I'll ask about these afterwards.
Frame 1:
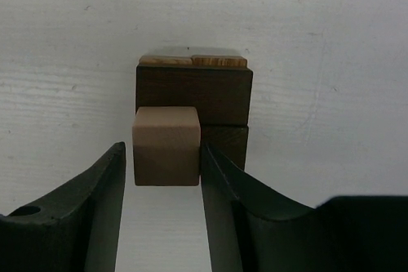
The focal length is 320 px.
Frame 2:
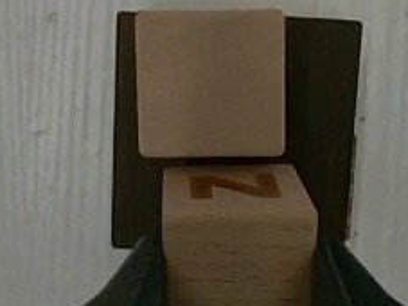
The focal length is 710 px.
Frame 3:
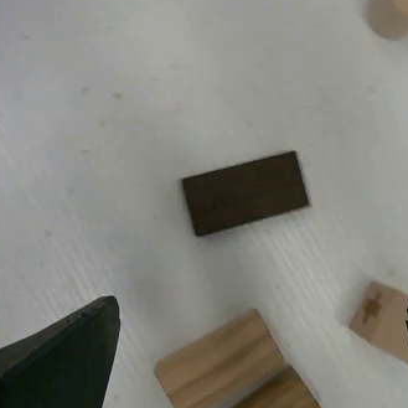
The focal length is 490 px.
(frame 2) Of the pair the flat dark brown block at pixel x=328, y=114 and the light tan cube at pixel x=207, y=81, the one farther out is the flat dark brown block.
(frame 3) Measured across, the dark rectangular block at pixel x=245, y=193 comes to 1.1 inches.
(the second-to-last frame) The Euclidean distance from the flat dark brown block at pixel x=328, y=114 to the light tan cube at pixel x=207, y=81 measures 1.6 inches.
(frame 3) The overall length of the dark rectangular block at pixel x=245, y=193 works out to 2.3 inches.
